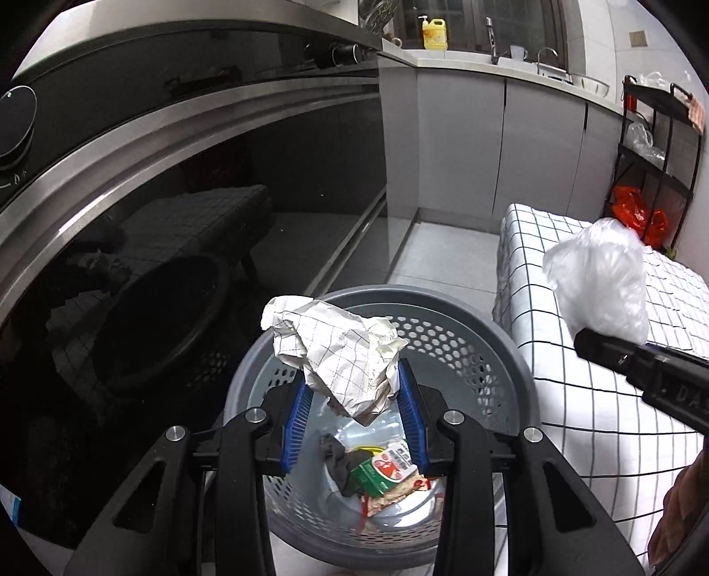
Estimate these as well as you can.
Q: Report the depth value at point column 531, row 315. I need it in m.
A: It's about 0.265 m away.
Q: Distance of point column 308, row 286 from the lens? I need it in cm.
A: 41.2 cm.
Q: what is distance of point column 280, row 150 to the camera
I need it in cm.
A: That's 28.0 cm.
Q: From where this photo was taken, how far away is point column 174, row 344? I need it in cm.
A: Around 22.2 cm.
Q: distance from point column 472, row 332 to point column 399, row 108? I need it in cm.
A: My estimate is 73.2 cm.
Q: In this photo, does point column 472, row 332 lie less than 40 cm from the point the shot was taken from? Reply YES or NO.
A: YES
